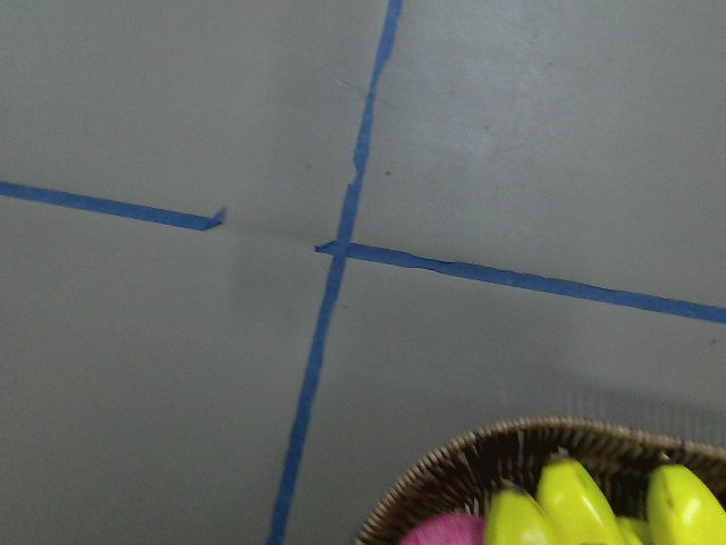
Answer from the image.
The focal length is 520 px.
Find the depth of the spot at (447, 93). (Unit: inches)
Its depth is about 14.3 inches.

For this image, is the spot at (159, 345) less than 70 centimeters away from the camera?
yes

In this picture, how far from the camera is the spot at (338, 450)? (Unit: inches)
The camera is 12.9 inches from the spot at (338, 450).

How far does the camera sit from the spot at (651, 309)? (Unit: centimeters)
The depth is 33.4 centimeters.

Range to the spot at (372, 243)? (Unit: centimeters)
Around 34.9 centimeters.

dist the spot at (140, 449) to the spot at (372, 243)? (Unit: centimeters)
Roughly 19.9 centimeters.

